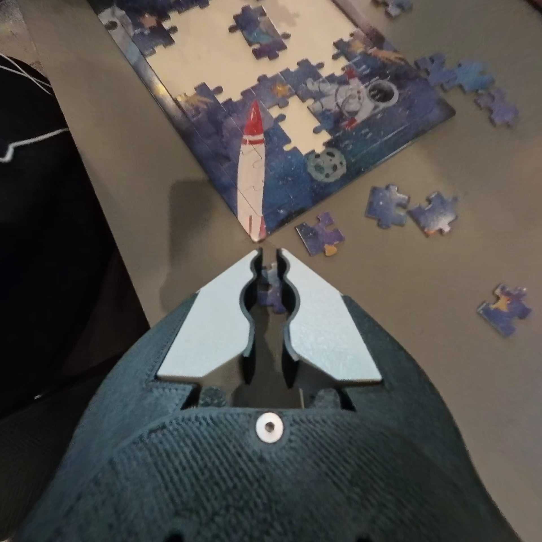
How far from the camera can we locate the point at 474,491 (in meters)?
0.044

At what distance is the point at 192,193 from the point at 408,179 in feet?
0.590

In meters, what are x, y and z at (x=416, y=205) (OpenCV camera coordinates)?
(0.119, -0.053, 0.186)

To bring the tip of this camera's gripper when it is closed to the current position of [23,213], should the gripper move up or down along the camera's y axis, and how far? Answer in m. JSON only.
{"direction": "up", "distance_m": 0.028}

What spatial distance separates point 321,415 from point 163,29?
32.7 centimetres

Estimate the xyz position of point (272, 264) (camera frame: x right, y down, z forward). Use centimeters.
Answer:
(0.1, -0.5, 17.6)

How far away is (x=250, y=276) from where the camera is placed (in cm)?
10.5

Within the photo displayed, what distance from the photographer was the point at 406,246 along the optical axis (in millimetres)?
180

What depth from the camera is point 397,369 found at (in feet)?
0.218

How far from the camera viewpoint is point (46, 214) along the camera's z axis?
180 mm

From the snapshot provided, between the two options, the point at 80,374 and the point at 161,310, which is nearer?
the point at 161,310

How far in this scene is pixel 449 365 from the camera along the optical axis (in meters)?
0.164

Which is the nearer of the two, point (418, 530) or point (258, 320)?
point (418, 530)

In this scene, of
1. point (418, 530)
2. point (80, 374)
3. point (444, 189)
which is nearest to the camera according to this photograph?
point (418, 530)

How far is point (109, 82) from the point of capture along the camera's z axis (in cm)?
20.3

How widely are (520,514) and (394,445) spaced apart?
208 millimetres

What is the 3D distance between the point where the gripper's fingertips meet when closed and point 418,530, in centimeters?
13.1

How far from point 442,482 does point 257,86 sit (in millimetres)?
265

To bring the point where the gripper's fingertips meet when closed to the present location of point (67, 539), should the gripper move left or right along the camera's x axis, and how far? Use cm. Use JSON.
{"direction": "left", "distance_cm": 3.3}

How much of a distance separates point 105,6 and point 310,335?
35.5 cm

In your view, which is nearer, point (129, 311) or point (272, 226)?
point (272, 226)

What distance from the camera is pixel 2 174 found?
6.41 inches

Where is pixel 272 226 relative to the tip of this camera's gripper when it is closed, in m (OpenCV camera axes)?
(0.001, -0.021, 0.028)

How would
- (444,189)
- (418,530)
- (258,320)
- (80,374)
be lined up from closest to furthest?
(418,530)
(258,320)
(444,189)
(80,374)

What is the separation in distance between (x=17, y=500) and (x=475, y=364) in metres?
0.387

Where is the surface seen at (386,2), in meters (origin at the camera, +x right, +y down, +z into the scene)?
(0.115, -0.266, 0.226)

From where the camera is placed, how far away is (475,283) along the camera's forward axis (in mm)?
175
